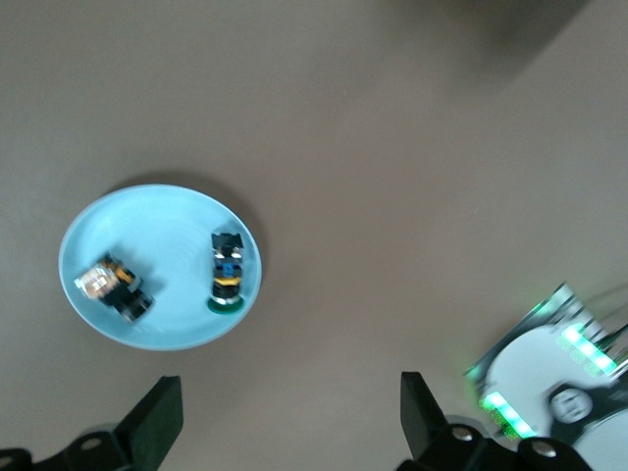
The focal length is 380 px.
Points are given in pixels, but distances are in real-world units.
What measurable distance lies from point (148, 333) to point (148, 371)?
0.062 metres

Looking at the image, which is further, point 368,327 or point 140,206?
point 368,327

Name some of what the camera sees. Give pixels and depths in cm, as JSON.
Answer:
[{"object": "orange switch", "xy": [111, 286], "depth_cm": 35.5}, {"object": "light blue plate", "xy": [168, 221], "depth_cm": 36.8}]

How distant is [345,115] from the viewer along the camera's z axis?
14.50 inches

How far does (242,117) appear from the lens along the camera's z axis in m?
0.347

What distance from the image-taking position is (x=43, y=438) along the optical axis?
0.443 metres

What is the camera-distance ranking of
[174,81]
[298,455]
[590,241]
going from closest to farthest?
[174,81], [590,241], [298,455]

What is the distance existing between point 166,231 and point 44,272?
0.122 meters

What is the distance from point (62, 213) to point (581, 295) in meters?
0.678

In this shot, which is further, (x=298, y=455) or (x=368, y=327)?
(x=298, y=455)

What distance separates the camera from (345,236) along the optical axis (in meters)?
0.426

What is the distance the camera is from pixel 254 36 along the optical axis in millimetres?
321

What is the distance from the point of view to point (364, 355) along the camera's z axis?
51.2cm

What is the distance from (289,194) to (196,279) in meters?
0.133

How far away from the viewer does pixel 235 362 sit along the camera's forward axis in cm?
46.4

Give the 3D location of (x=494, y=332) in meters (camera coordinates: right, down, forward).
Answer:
(0.259, 0.135, 0.555)

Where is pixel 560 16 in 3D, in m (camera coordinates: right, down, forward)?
(0.243, -0.224, 0.377)

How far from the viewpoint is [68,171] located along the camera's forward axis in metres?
0.331
